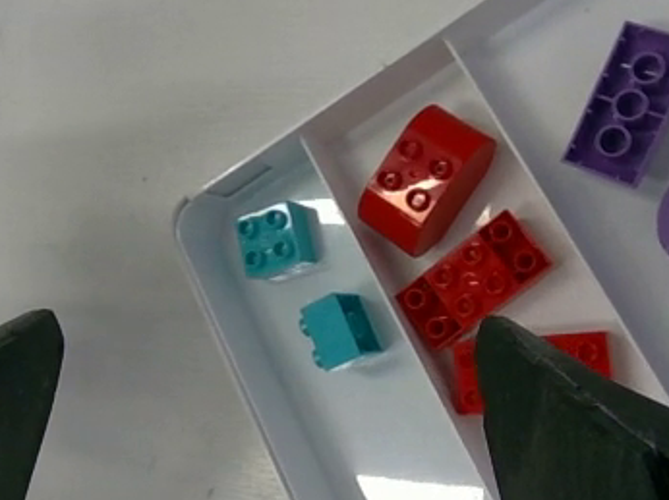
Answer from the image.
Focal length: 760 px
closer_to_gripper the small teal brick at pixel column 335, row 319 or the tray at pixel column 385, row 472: small teal brick
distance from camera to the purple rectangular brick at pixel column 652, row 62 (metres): 0.310
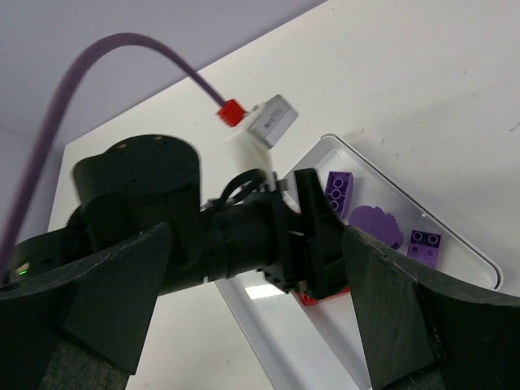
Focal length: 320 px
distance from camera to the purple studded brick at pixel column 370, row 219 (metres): 0.379
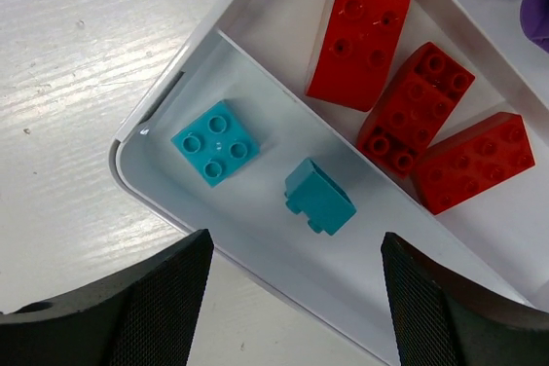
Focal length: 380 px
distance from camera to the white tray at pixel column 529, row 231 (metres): 0.240
